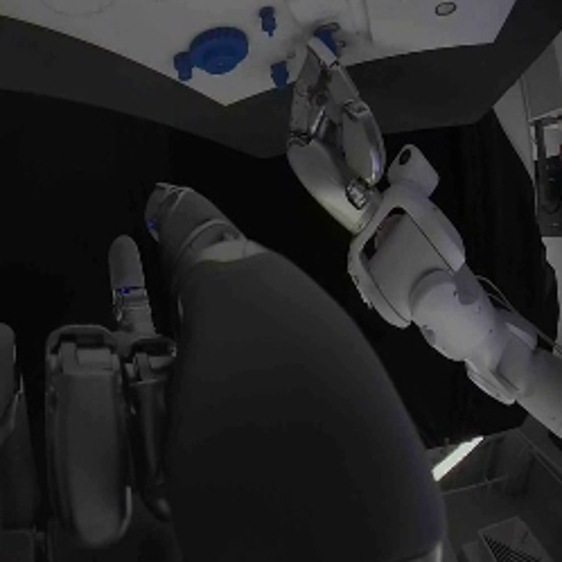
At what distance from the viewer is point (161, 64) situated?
29.0 cm

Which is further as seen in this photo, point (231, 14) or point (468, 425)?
point (468, 425)

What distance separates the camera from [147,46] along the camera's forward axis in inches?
9.83

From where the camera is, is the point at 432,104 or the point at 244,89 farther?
the point at 432,104

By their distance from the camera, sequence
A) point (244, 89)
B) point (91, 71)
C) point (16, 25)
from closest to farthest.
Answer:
point (16, 25) < point (91, 71) < point (244, 89)

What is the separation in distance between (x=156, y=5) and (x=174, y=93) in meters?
0.188

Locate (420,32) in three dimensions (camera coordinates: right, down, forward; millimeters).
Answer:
(169, -220, 291)

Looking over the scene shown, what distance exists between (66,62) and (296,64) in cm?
27.1

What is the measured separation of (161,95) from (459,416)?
146.1 cm

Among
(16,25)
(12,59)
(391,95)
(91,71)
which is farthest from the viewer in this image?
(391,95)

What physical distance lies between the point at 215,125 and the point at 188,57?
28.3 cm

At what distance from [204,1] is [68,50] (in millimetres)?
136

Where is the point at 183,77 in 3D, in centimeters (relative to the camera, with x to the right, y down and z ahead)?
(-9.6, -17.9, 28.9)

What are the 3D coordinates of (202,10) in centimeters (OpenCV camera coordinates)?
(-5.8, -19.5, 22.4)

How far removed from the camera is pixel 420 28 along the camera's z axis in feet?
0.923

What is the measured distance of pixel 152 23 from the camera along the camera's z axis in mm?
220

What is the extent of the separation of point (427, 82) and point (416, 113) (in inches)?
6.64

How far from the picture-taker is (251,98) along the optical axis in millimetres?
453

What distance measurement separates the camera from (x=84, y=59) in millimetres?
232

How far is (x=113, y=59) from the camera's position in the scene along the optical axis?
253mm

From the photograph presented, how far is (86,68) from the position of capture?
24.8 centimetres

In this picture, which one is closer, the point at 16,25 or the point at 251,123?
the point at 16,25

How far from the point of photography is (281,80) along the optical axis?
1.158 ft
